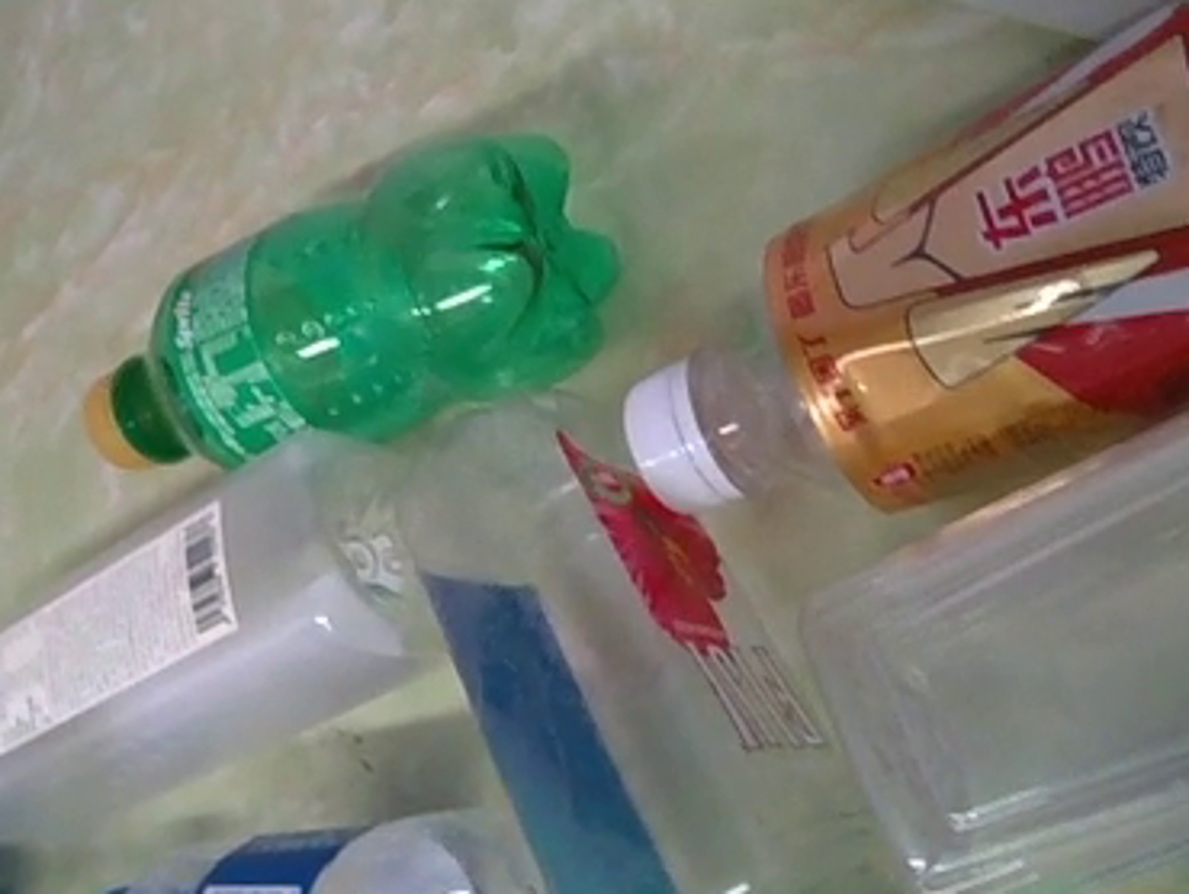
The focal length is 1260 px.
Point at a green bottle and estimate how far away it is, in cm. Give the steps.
Pixel: (425, 294)
Edges: (307, 210), (385, 438)
Apparent span = sqrt((385 - 307)^2 + (438 - 210)^2) = 241 px
Real span: about 5.7 cm
Depth = focal length * real span / apparent span = 1260 * 5.7 / 241 = 29.8 cm
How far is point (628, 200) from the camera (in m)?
0.314
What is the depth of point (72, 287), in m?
0.452
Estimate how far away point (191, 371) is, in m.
0.307
